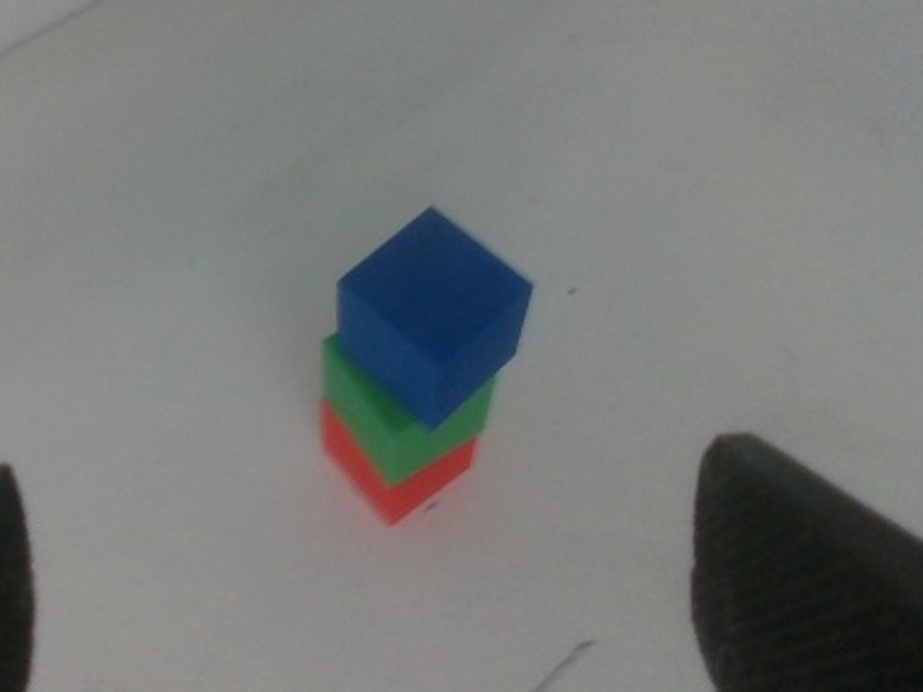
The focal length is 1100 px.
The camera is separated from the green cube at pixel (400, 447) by 418 mm.
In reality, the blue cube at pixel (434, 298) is 64 mm wide.
